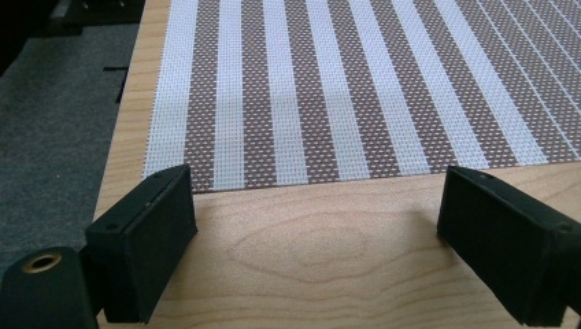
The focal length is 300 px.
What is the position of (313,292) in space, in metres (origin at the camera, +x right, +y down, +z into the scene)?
(0.007, 0.039, 0.089)

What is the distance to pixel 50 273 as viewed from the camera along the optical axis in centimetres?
5.3

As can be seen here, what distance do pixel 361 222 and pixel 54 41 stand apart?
1.44 meters

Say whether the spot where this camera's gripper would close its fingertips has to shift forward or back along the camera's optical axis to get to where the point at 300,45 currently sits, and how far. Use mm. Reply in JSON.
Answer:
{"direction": "forward", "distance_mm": 27}

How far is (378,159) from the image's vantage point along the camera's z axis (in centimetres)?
11.0

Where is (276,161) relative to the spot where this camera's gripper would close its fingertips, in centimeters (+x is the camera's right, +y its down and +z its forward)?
(-1.5, -0.8, -0.2)

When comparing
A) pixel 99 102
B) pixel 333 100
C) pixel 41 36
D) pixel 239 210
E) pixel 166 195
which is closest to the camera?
pixel 166 195

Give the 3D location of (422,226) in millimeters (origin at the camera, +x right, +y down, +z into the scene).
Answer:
(44, 21, 98)

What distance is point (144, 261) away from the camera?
0.06m

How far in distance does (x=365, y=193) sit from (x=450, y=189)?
0.094 ft

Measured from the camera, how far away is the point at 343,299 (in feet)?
0.29

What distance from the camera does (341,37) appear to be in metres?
0.14

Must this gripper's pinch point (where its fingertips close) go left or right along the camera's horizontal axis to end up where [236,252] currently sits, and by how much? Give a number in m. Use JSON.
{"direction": "left", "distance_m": 0.027}

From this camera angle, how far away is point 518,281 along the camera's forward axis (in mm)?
62

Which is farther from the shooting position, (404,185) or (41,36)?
(41,36)

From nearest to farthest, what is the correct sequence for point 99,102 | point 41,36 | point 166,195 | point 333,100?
point 166,195 → point 333,100 → point 99,102 → point 41,36

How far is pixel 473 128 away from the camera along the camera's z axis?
0.12 m

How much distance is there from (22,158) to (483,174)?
1159 millimetres

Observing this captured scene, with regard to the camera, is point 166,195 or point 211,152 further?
point 211,152

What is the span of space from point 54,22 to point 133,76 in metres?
1.43

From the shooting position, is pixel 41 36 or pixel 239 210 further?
pixel 41 36

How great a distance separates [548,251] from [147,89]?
13.9cm

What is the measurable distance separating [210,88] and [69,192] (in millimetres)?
912

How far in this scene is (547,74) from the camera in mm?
131

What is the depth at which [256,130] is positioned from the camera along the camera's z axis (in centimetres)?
11.6

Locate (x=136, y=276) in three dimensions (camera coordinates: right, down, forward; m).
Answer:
(-0.031, 0.023, 0.060)

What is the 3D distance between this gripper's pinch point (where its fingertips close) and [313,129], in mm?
21
